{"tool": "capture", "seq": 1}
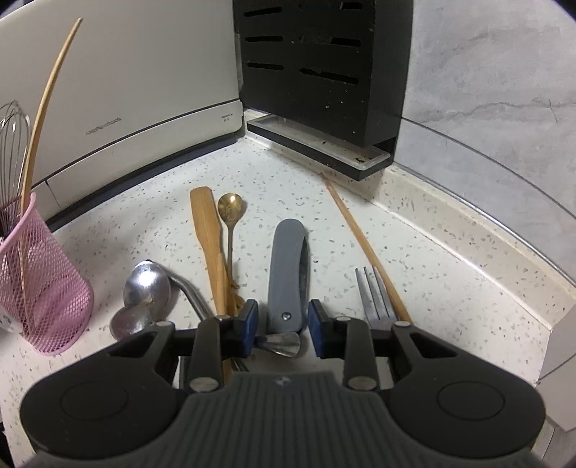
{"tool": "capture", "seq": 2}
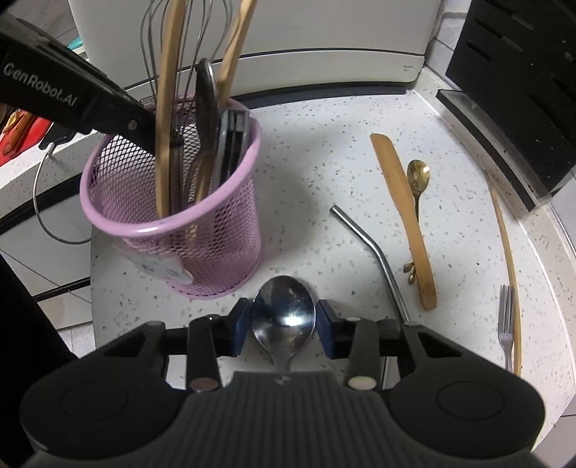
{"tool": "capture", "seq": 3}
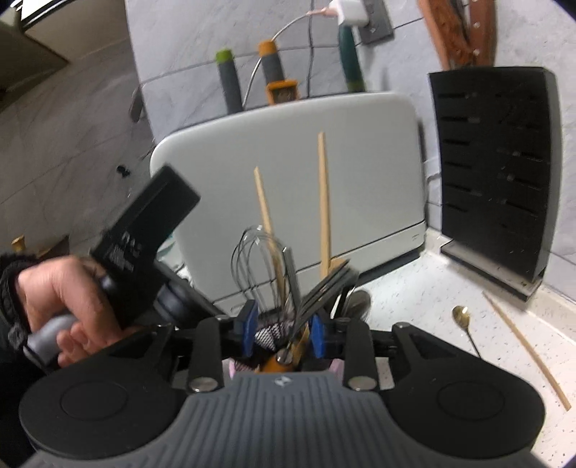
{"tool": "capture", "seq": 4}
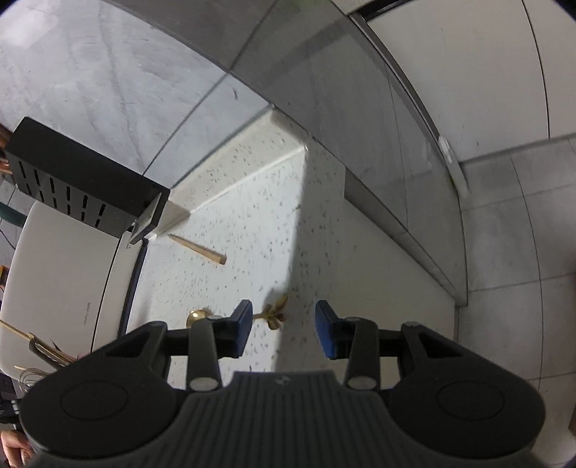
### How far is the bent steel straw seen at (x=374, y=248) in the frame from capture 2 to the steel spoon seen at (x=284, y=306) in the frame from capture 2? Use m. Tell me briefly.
About 0.084 m, straight-line.

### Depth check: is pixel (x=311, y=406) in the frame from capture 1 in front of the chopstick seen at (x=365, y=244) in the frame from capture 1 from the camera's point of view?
yes

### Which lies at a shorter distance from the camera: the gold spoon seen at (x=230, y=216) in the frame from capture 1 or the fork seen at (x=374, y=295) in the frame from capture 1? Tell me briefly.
Closer: the fork

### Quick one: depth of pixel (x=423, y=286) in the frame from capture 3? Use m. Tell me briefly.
0.362 m, roughly.

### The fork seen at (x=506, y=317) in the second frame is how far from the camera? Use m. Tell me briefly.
I'd say 0.163 m.

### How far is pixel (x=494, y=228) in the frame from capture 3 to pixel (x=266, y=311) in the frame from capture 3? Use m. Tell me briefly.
My estimate is 0.321 m.

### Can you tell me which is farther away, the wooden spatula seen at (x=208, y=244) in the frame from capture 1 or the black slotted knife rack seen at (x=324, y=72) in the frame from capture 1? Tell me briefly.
It's the wooden spatula.

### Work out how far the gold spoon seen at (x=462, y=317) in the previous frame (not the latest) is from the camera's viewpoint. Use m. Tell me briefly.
0.278 m or so.

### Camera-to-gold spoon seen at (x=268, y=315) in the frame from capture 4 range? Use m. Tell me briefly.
Roughly 0.162 m.

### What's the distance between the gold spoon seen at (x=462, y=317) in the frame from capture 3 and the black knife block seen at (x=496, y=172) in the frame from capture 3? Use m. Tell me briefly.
~0.180 m

